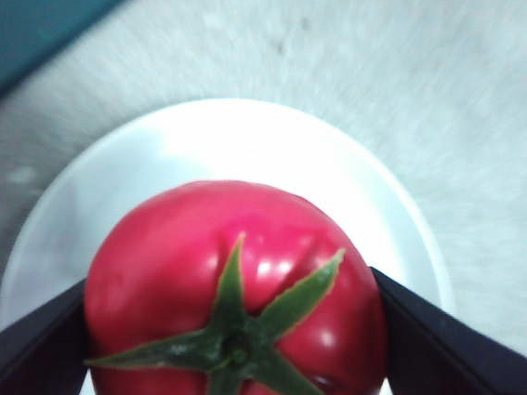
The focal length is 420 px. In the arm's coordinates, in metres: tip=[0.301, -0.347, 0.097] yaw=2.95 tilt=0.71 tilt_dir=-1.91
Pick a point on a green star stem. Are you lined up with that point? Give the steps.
Green star stem: pixel (235, 341)
Spot straight below the gripper: (240, 281)
Error right in the image ≈ -0.005 m
Error up in the image ≈ -0.016 m
Image right, in the arm's axes = (cos(yaw), sin(yaw)) = (cos(2.95), sin(2.95)) = (-0.982, 0.190)
Image up, in the arm's axes = (-sin(yaw), cos(yaw)) = (-0.190, -0.982)
Move = error right × image right + error up × image up = -0.005 × (-0.982, 0.190) + (-0.016) × (-0.190, -0.982) = (0.008, 0.015) m
Goal = tip + move = (0.301, -0.347) + (0.008, 0.015) = (0.309, -0.332) m
Length of the move = √(0.008² + 0.015²) = 0.017 m
Lined up (within 0.02 m)? 0.017 < 0.02, so yes
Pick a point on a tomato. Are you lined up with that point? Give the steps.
Tomato: pixel (235, 282)
Spot straight below the gripper: (240, 281)
Error right in the image ≈ -0.005 m
Error up in the image ≈ -0.003 m
Image right, in the arm's axes = (cos(yaw), sin(yaw)) = (cos(2.95), sin(2.95)) = (-0.982, 0.190)
Image up, in the arm's axes = (-sin(yaw), cos(yaw)) = (-0.190, -0.982)
Move = error right × image right + error up × image up = -0.005 × (-0.982, 0.190) + (-0.003) × (-0.190, -0.982) = (0.005, 0.002) m
Goal = tip + move = (0.301, -0.347) + (0.005, 0.002) = (0.306, -0.345) m
Length of the move = √(0.005² + 0.002²) = 0.005 m
Lined up (within 0.02 m)? 0.005 < 0.02, so yes
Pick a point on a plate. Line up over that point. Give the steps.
Plate: pixel (117, 178)
Spot straight below the gripper: (240, 281)
Error right in the image ≈ -0.049 m
Error up in the image ≈ 0.053 m
Image right, in the arm's axes = (cos(yaw), sin(yaw)) = (cos(2.95), sin(2.95)) = (-0.982, 0.190)
Image up, in the arm's axes = (-sin(yaw), cos(yaw)) = (-0.190, -0.982)
Move = error right × image right + error up × image up = -0.049 × (-0.982, 0.190) + 0.053 × (-0.190, -0.982) = (0.038, -0.061) m
Goal = tip + move = (0.301, -0.347) + (0.038, -0.061) = (0.339, -0.408) m
Length of the move = √(0.038² + (-0.061)²) = 0.072 m
Lined up before the move (within 0.02 m)? 0.072 ≥ 0.02, so no
